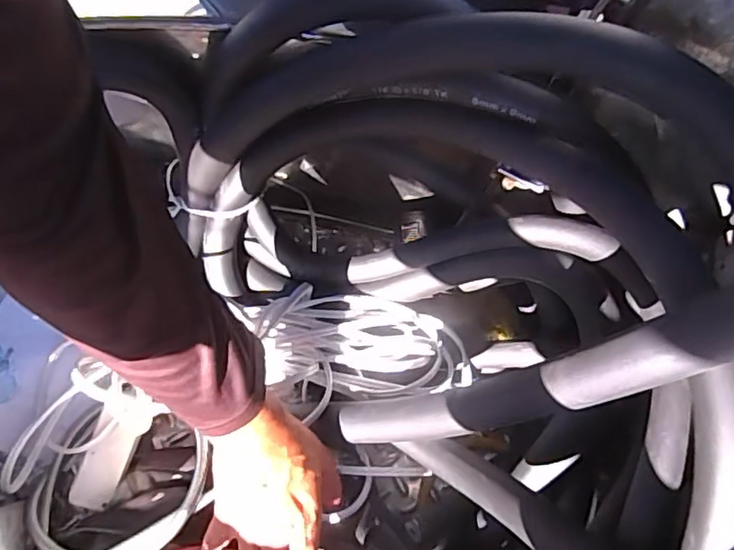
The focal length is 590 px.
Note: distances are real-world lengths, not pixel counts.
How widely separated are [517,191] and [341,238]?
0.245 m

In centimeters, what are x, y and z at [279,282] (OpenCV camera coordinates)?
(-9.3, 0.8, 63.2)

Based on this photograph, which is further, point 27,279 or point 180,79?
point 180,79

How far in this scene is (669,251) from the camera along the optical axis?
377mm

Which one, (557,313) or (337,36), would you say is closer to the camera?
(337,36)

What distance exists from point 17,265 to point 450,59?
32.2 cm

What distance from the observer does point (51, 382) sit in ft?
1.900

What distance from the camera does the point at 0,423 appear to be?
56.5 cm

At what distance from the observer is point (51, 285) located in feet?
0.984

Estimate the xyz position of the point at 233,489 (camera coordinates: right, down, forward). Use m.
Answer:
(-0.109, 0.177, 0.487)

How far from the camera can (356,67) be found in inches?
18.42

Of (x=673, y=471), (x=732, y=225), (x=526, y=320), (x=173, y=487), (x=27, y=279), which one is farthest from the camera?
(x=526, y=320)

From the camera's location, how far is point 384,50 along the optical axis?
45.7cm

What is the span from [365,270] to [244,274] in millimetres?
137

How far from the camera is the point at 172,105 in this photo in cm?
51.9

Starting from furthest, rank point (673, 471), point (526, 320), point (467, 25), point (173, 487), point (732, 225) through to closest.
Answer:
point (526, 320), point (173, 487), point (732, 225), point (467, 25), point (673, 471)

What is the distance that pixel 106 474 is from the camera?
0.574 m

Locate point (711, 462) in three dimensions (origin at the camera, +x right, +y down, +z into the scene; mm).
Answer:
(197, 107, 338)

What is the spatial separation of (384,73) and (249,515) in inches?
14.57

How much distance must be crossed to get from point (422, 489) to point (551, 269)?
28.7cm

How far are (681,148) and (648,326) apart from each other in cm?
23.0

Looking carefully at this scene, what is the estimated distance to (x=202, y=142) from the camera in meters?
0.533
